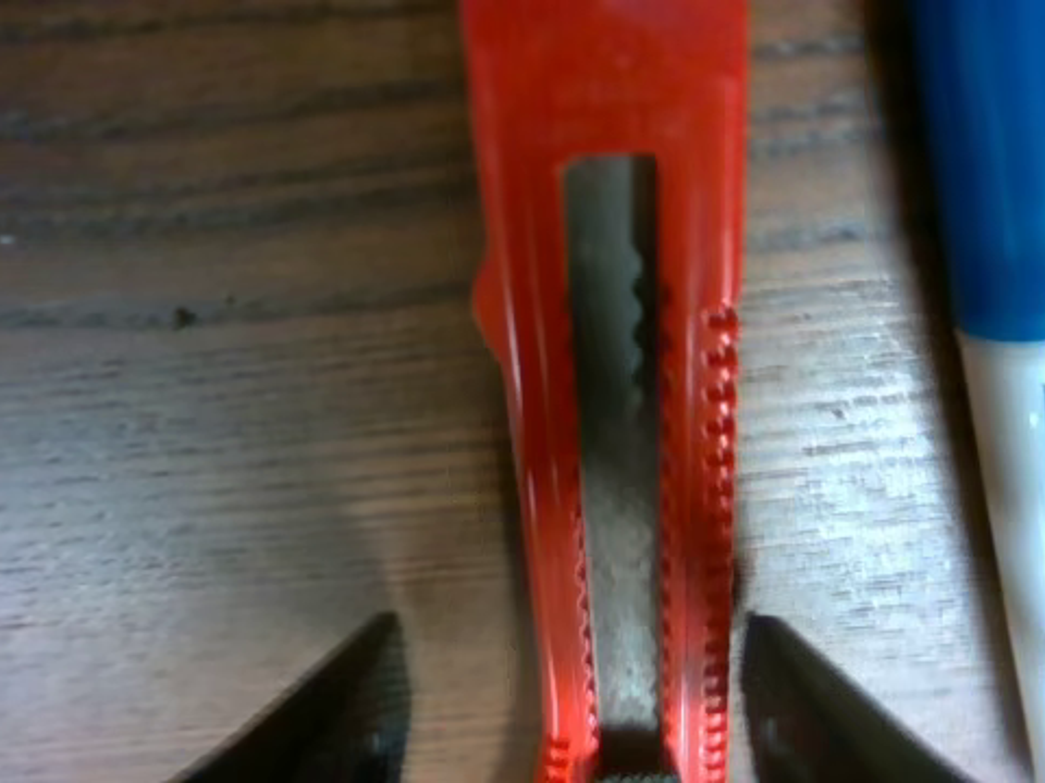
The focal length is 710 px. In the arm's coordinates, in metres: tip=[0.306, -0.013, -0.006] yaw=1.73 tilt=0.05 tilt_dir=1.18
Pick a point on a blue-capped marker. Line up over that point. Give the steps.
Blue-capped marker: at (1017, 55)
Where the gripper would land: (578, 648)
Error right in the picture: about 0.034 m
Error up in the picture: about 0.073 m
Picture right, in the arm's axes = (cos(yaw), sin(yaw)) = (cos(1.73), sin(1.73)) = (-0.159, 0.987)
Picture up, in the arm's axes = (-sin(yaw), cos(yaw)) = (-0.987, -0.159)
Move = error right * picture right + error up * picture up = 0.034 * (-0.159, 0.987) + 0.073 * (-0.987, -0.159) = (-0.077, 0.022) m
New position = tip + move = (0.306, -0.013) + (-0.077, 0.022) = (0.229, 0.009) m
Length of the move = sqrt((-0.077)^2 + 0.022^2) = 0.080 m
Lined up before moving (within 0.02 m)? 0.080 >= 0.02, so no
